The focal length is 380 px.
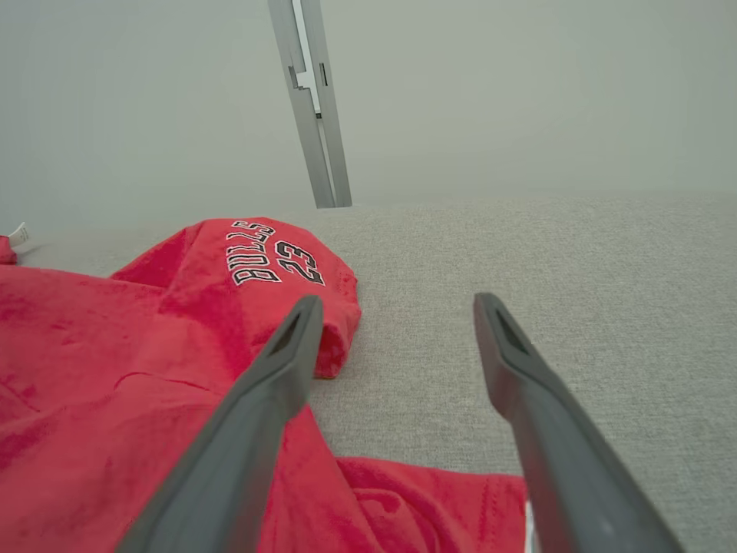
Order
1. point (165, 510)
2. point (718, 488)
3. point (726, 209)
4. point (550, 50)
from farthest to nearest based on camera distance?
point (550, 50) → point (726, 209) → point (718, 488) → point (165, 510)

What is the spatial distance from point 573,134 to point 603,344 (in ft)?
1.85

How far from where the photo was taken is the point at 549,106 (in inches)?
24.80

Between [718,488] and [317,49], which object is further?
[317,49]

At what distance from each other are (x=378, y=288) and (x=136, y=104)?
69.7 cm

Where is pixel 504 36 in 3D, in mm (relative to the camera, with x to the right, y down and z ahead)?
(216, -381, 582)

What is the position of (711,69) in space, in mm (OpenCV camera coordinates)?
(555, -336, 566)

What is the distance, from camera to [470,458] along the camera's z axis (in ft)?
0.59

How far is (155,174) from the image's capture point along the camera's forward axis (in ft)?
2.60

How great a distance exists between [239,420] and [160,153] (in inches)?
33.27

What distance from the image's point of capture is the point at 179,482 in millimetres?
58

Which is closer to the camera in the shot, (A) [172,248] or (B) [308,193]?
(A) [172,248]

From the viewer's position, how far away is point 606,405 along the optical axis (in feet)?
0.63

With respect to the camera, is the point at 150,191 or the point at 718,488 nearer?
the point at 718,488

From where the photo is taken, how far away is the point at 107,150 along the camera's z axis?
0.77m

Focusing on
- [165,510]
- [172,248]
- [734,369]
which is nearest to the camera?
[165,510]

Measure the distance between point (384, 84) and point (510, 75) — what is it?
210mm

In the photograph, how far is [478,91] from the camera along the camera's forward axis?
63.1cm

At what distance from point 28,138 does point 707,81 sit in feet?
4.20

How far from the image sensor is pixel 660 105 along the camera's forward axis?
0.61 meters

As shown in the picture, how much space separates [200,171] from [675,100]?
88.0 centimetres

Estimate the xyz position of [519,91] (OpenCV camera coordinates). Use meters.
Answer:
(0.255, -0.313, 0.623)

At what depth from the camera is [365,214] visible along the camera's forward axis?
0.42 m
